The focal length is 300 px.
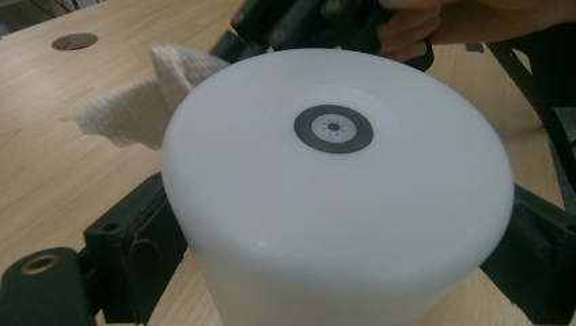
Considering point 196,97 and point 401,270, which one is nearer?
point 401,270

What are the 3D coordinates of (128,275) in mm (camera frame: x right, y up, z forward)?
(-34, -24, 62)

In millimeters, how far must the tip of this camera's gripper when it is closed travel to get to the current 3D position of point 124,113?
85

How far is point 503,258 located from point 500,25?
158 mm

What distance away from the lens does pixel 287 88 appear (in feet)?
0.233

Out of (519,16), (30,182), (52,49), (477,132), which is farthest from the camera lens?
(52,49)

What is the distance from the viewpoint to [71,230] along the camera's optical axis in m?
0.183

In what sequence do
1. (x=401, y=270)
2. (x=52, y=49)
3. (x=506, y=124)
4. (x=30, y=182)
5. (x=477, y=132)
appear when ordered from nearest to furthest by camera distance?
(x=401, y=270), (x=477, y=132), (x=30, y=182), (x=506, y=124), (x=52, y=49)

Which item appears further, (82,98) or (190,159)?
(82,98)

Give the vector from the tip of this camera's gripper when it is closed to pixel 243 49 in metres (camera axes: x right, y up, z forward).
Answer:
(-0.030, 0.061, 0.024)

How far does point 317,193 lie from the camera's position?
2.00 inches

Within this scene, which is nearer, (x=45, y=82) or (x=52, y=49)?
(x=45, y=82)

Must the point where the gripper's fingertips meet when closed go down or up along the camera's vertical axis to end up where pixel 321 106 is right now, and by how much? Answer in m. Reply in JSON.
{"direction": "up", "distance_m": 0.020}

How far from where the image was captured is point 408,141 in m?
0.061

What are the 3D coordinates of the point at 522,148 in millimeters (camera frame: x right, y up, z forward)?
(202, 13, 253)

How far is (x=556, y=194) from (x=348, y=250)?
0.258m

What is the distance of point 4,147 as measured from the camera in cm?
23.0

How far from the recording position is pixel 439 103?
0.228ft

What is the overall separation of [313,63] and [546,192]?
0.239 metres

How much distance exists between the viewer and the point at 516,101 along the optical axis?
30.2cm

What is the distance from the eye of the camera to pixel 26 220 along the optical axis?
7.35 inches

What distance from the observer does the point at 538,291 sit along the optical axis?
0.198 ft

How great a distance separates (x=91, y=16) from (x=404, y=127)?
0.499 meters

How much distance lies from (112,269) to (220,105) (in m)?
0.042

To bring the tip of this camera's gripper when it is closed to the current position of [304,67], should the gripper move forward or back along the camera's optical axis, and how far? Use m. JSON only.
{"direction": "back", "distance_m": 0.035}

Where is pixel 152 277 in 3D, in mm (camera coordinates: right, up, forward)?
(-33, -28, 71)
